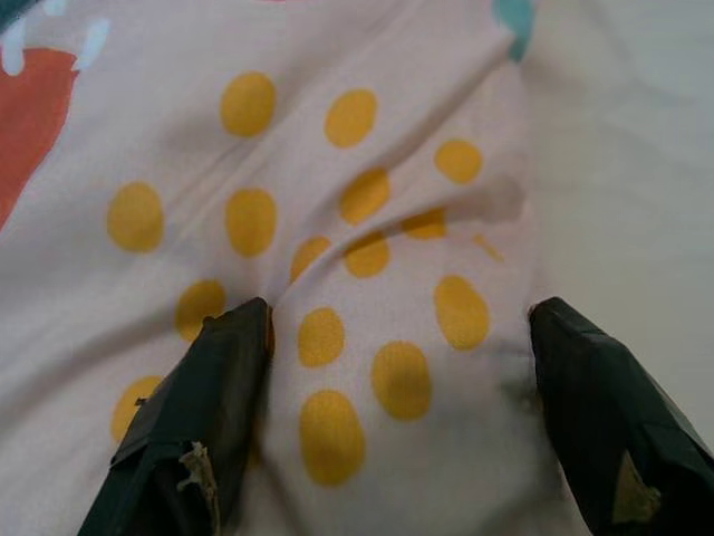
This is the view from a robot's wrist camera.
Out of pixel <552, 444> and pixel <446, 30>, which is closer in? Answer: pixel <552, 444>
farther from camera: pixel <195, 401> than pixel <157, 221>? (Y/N) Answer: N
Compared with pixel <548, 438>, is pixel <628, 424> farther from the camera? (Y/N) Answer: N
How far back from the lens is pixel <37, 493>? Answer: 8.4cm
